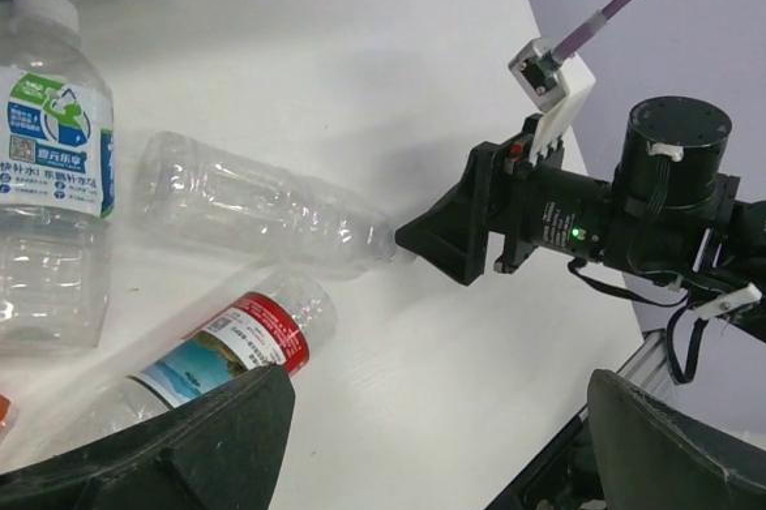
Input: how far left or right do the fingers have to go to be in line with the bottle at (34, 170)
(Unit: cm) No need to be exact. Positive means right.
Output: -20
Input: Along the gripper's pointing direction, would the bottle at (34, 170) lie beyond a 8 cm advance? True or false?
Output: true
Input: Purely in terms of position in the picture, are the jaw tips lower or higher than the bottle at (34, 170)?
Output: lower
